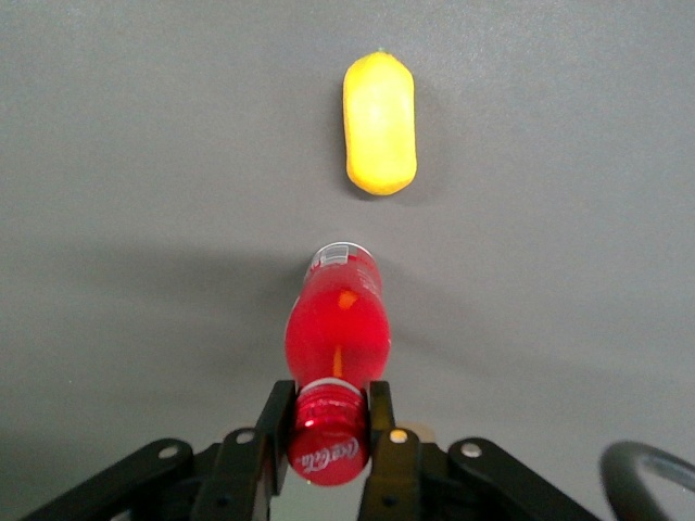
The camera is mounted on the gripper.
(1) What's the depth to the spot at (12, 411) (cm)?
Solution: Its depth is about 33.4 centimetres.
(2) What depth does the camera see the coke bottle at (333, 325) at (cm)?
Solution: Around 17.0 centimetres.
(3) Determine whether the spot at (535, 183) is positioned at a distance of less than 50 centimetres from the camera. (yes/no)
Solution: Yes.
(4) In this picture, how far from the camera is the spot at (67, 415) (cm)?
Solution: The spot at (67, 415) sits about 33.5 centimetres away.
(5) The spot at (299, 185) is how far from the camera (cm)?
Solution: Somewhere near 28.8 centimetres.
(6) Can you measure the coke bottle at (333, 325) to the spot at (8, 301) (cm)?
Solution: I'd say 28.6 centimetres.
